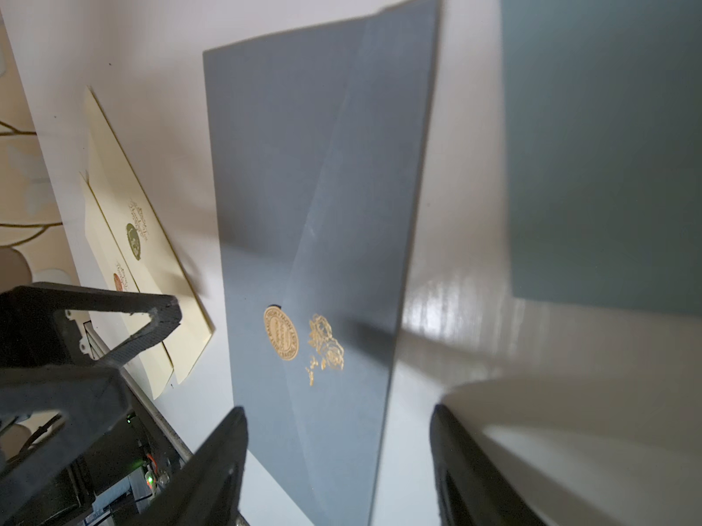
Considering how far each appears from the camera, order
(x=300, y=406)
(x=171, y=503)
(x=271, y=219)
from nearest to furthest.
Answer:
(x=171, y=503) < (x=271, y=219) < (x=300, y=406)

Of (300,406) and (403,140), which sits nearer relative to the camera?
(403,140)

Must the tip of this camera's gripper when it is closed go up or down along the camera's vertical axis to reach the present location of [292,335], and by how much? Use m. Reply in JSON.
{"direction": "up", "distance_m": 0.019}

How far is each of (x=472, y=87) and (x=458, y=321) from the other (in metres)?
0.055

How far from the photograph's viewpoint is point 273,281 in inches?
5.18

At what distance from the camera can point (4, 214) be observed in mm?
457

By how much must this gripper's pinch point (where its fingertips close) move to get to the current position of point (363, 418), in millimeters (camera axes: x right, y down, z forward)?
(10, 9, 24)

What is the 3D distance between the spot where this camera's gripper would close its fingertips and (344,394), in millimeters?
27

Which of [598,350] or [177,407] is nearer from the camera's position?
[598,350]

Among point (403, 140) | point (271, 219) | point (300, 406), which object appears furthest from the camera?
point (300, 406)

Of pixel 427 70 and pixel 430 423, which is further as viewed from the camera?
pixel 430 423

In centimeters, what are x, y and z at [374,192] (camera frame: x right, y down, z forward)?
(0.7, -2.0, 8.9)

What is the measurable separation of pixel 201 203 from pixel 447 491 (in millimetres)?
153

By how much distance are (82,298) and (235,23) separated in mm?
174

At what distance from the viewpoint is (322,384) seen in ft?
0.424

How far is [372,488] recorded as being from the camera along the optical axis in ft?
0.420

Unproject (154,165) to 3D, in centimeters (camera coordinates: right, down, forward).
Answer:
(-12.4, -5.8, 17.9)

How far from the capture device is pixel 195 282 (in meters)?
0.185

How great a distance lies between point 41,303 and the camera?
0.162 metres

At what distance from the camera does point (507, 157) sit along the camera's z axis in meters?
0.067

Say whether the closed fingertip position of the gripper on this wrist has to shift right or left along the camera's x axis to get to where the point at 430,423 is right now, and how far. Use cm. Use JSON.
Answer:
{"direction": "right", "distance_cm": 3.0}

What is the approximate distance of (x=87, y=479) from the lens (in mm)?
335

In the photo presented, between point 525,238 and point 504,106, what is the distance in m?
0.028

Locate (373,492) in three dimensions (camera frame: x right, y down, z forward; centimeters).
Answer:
(0.9, 9.1, 12.8)

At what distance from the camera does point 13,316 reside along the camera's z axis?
6.11 inches

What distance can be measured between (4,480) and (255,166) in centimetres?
12.0

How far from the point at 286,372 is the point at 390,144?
0.111 m
